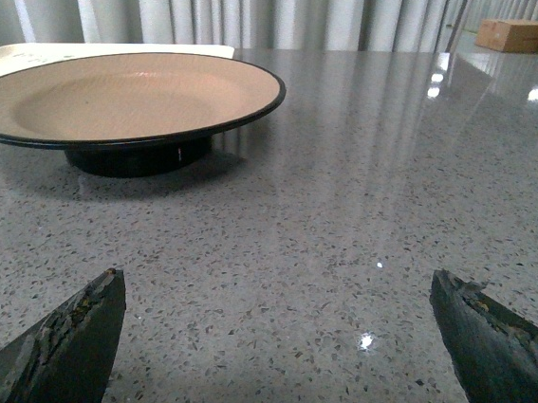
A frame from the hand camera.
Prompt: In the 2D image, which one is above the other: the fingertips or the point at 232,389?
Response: The fingertips.

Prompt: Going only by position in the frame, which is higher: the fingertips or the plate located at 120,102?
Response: The plate located at 120,102.

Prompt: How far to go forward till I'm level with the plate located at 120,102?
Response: ~25.3 cm.

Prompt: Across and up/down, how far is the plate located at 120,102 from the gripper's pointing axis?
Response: 11.3 cm left, then 2.5 cm down.

